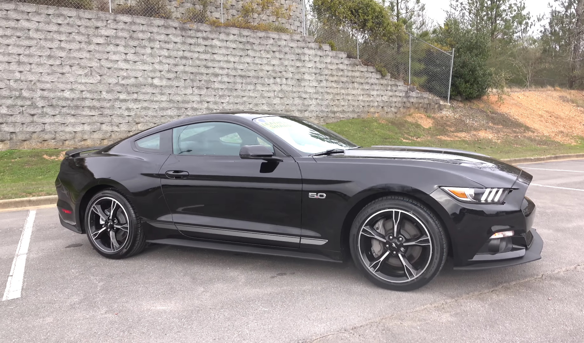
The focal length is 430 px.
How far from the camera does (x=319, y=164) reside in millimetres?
3645

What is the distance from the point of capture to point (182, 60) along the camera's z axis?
14.0 metres

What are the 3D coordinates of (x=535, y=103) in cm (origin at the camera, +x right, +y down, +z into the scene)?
(1346, -377, 2381)

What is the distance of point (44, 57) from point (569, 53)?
99.2 ft

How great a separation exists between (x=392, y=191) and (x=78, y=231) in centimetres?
336

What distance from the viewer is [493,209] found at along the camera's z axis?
3.18 meters

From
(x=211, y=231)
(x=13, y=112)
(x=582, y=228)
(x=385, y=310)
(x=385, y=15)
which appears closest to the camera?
(x=385, y=310)

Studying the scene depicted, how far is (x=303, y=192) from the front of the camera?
3.62m

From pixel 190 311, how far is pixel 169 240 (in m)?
1.15

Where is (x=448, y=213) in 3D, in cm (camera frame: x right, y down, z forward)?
(117, 31, 321)

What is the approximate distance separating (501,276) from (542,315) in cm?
70

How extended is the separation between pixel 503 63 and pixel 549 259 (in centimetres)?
2355

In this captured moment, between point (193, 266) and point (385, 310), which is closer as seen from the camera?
point (385, 310)

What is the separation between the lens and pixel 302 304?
327 centimetres

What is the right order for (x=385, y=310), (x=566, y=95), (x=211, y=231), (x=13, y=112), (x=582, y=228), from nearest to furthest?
(x=385, y=310)
(x=211, y=231)
(x=582, y=228)
(x=13, y=112)
(x=566, y=95)

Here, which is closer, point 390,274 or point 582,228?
point 390,274

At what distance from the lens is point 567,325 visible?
285 cm

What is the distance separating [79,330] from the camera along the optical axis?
2938 millimetres

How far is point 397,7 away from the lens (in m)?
24.7

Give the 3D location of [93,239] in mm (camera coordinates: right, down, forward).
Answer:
(-2064, 707, 4488)

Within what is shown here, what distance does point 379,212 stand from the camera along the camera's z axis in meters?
3.38

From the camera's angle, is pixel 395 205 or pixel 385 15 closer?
pixel 395 205

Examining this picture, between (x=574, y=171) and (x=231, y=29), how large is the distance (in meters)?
11.2
